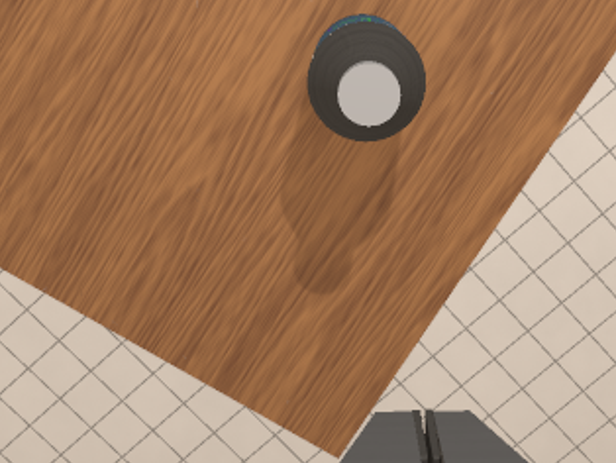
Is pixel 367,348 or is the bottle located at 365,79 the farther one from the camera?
pixel 367,348
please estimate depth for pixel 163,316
approximately 0.647 m
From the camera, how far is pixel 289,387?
approximately 0.658 m
